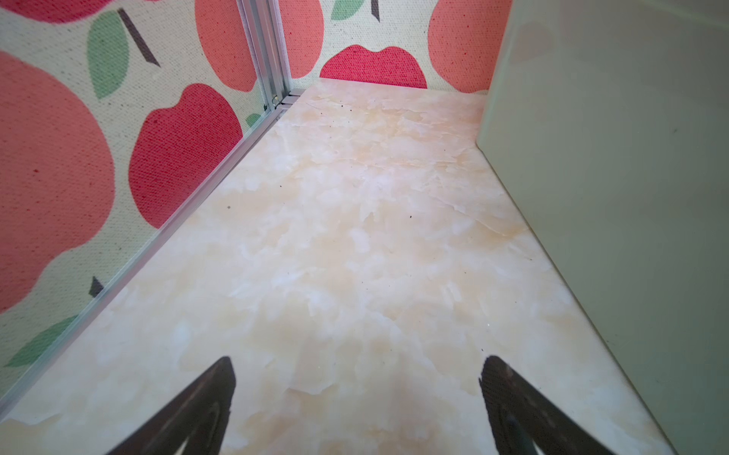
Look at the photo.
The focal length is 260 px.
the point at [117, 58] distance from viewpoint ... 22 cm
estimated depth of the point at [146, 365] ... 15 cm
farther one between the point at [266, 365] and the point at [251, 441] ... the point at [266, 365]
distance from camera to the point at [592, 262] ... 16 cm
depth reading for the point at [242, 353] ... 16 cm
3D dist the point at [592, 262] to the point at [251, 441] ... 22 cm
direct distance the point at [242, 353]–the point at [146, 365] ... 6 cm
Euclidean distance the point at [117, 58] to the point at [266, 365] ... 27 cm
